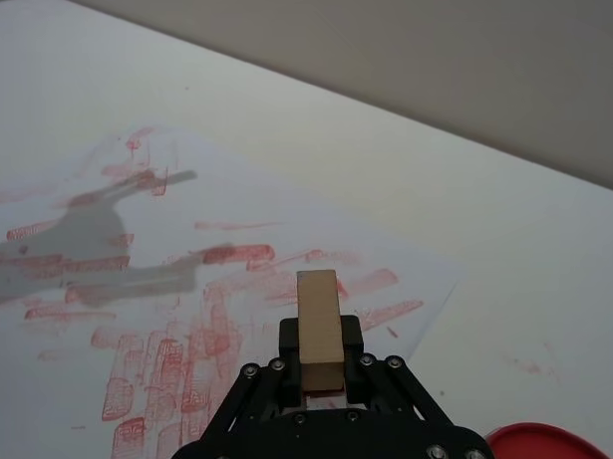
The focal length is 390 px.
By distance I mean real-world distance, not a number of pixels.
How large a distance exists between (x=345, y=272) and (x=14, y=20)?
590 mm

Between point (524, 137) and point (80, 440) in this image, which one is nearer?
point (80, 440)

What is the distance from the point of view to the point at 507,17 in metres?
0.27

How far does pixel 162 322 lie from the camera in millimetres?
202

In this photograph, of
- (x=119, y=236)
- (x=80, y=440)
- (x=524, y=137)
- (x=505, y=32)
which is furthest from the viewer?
(x=524, y=137)

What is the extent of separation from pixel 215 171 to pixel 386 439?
238 millimetres

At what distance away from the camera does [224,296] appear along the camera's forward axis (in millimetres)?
215

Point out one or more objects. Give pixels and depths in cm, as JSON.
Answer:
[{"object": "stamp", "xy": [319, 311], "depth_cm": 16.1}]

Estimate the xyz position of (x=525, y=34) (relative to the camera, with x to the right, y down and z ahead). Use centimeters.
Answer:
(15.4, -13.7, 27.2)

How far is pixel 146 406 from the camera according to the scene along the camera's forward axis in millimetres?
172

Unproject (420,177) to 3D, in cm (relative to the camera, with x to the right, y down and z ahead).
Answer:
(8.8, -4.0, 30.2)

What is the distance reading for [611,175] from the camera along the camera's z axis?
0.29m

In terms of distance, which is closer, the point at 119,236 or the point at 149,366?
the point at 149,366

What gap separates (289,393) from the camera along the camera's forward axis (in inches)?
5.61

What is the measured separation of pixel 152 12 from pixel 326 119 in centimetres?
32.0

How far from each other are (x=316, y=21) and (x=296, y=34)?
29 mm

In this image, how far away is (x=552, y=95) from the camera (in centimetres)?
28.3

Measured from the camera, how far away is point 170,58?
44.8cm
